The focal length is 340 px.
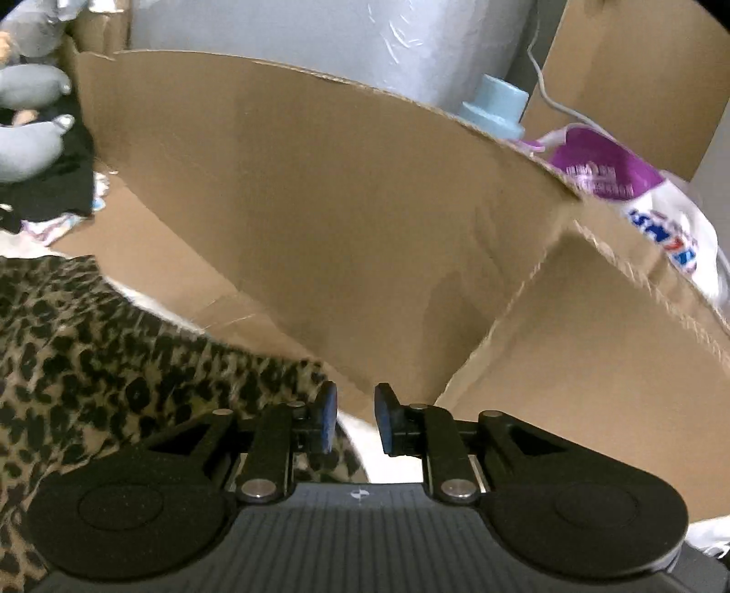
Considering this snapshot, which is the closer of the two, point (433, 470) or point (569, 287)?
point (433, 470)

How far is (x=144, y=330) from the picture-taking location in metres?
0.218

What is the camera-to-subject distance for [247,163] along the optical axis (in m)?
0.223

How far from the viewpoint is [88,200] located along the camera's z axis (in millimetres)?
334

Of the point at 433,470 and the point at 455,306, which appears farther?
the point at 455,306

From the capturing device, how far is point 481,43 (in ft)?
0.765

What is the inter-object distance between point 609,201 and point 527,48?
346 mm

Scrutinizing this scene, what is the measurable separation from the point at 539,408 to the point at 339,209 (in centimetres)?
16.0

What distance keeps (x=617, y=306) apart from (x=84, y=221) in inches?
20.86

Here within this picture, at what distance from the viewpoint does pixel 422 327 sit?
0.202 metres

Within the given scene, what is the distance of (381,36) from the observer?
0.186m

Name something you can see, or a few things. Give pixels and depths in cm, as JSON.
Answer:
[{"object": "purple-and-white bag", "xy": [607, 169], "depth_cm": 14.2}, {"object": "blue-capped bottle", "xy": [495, 107], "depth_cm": 20.2}]

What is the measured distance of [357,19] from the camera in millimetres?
183

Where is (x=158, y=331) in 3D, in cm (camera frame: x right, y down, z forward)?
(-15.3, 1.9, 22.2)

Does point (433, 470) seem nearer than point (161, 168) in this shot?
Yes

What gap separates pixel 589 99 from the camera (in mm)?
292

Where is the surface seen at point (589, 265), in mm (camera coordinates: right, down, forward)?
(81, -15, 101)
